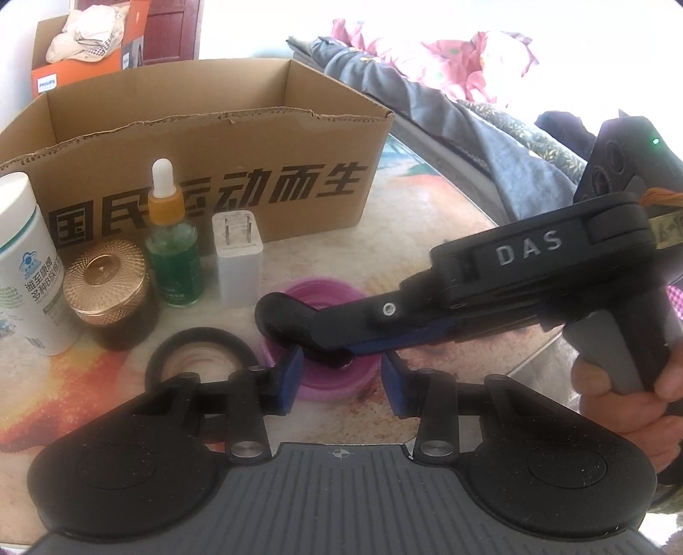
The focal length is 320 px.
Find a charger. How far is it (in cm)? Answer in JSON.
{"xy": [238, 261], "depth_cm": 16.6}
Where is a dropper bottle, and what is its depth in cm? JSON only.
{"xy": [173, 252], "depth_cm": 15.1}
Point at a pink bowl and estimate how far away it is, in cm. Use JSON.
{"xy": [334, 380], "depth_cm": 16.2}
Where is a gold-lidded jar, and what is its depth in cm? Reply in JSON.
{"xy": [107, 290], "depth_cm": 13.2}
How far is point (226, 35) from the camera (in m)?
1.377
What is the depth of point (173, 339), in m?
0.159
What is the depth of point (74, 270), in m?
0.131
